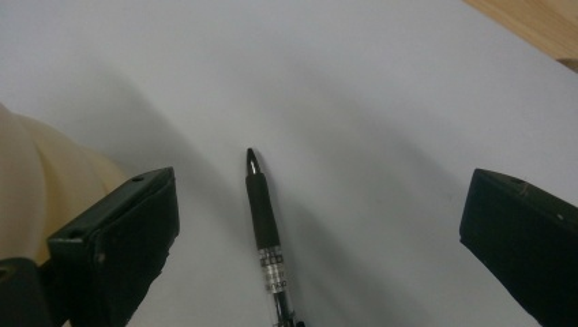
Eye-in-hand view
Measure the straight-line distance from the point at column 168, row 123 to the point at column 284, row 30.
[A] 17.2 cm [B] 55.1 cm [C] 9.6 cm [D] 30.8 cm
[C]
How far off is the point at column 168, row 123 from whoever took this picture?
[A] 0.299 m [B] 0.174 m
[B]
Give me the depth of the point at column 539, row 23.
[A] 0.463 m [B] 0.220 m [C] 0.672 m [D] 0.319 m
[B]
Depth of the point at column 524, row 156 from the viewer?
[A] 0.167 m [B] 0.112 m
[A]
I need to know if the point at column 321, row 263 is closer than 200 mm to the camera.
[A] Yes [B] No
[A]
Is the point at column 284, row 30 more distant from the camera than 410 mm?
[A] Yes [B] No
[B]
